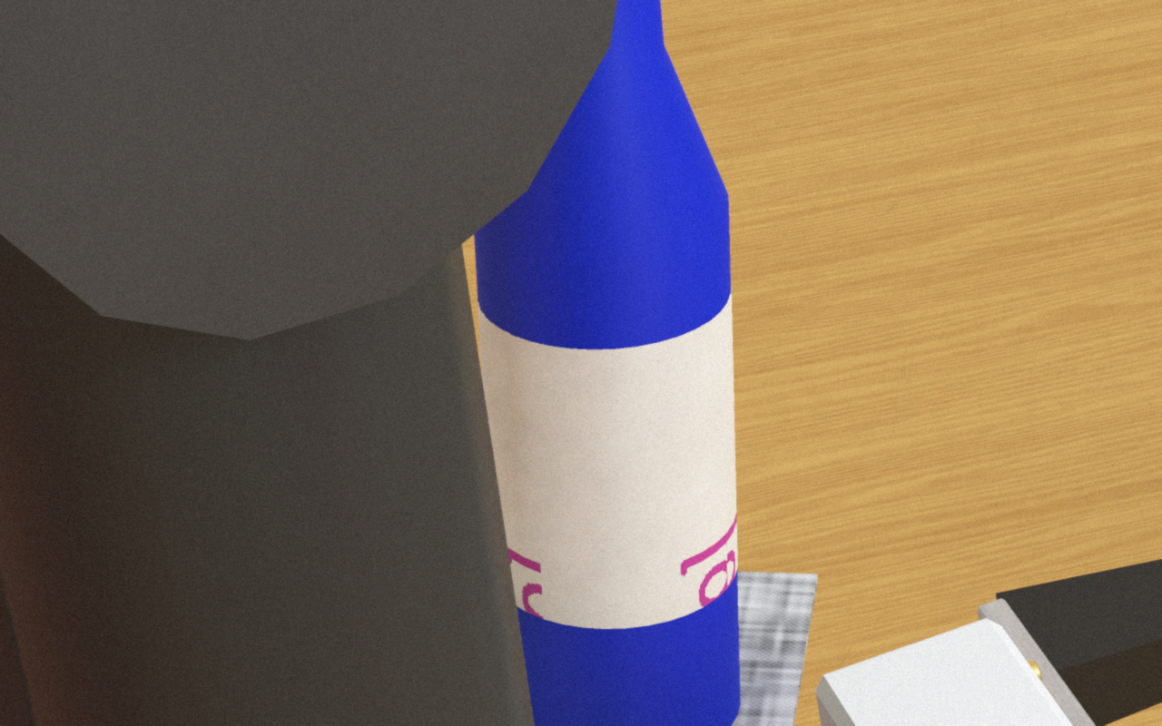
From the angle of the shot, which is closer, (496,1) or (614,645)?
(496,1)

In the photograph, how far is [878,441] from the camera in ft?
8.95

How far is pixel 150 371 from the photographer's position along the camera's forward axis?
0.52 metres

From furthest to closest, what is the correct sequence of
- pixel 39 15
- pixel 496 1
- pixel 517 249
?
pixel 517 249
pixel 496 1
pixel 39 15

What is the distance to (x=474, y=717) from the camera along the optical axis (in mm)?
570

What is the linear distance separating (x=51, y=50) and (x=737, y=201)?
8.636 ft

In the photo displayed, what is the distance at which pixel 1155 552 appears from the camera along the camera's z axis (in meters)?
2.58

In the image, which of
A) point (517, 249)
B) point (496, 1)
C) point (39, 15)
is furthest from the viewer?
point (517, 249)

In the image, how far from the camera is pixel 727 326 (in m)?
0.90

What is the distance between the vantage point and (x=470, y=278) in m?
2.99

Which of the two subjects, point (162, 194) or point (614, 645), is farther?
point (614, 645)

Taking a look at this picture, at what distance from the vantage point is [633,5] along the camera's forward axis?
0.86 metres

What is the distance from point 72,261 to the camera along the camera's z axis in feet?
1.57

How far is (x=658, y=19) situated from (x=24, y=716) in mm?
332

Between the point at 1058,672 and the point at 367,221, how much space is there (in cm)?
28.7

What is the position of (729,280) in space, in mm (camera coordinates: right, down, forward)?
(35, -19, 903)

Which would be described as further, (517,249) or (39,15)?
(517,249)

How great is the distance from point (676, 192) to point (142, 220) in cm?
40.2

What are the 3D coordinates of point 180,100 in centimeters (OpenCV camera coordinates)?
(-5.0, -3.3, 47.9)

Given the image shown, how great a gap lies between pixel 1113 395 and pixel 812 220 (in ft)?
1.21

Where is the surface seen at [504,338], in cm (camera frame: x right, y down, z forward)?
(-1.8, -0.6, 89.4)

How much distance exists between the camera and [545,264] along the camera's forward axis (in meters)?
0.88

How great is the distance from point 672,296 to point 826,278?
82.22 inches
